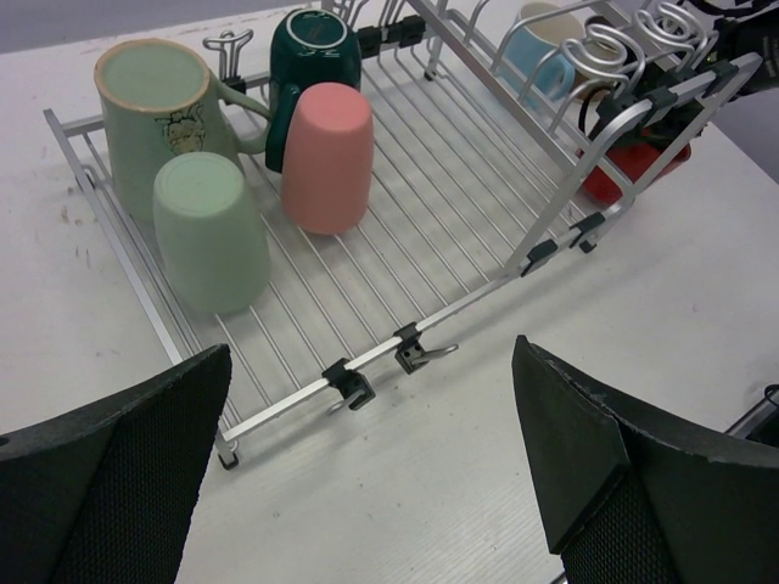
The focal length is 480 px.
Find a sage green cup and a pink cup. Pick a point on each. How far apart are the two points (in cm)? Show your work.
Sage green cup: at (209, 231), depth ≈ 28.6 cm
Pink cup: at (329, 151), depth ≈ 34.0 cm
Gap across the image ≈ 9.1 cm
Depth gap = 34.0 - 28.6 = 5.4 cm
Straight-line distance = √(gap across the image² + depth gap²) = √(9.1² + 5.4²) = 10.6 cm
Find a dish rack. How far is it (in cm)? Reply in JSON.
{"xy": [480, 169], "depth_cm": 54.6}
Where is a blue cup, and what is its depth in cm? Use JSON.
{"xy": [539, 37], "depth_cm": 55.9}
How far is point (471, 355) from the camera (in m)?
0.437
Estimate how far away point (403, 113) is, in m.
0.566
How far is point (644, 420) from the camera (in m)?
0.087
